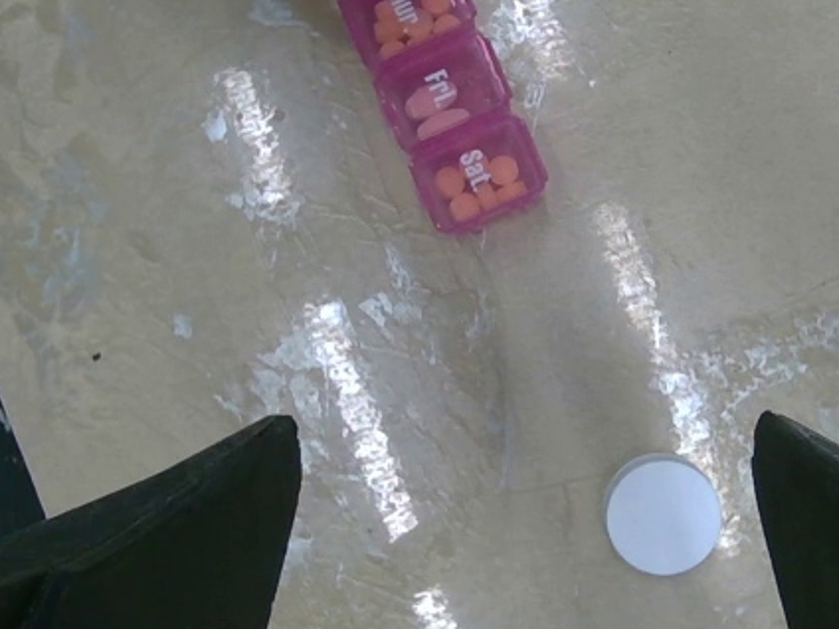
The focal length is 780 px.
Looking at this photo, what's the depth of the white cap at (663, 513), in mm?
Around 259 mm.
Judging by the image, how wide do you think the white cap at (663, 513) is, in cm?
Around 3.8 cm.
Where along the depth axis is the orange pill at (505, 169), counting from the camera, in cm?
Around 25.0 cm.
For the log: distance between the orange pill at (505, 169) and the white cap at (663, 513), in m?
Around 0.124 m.
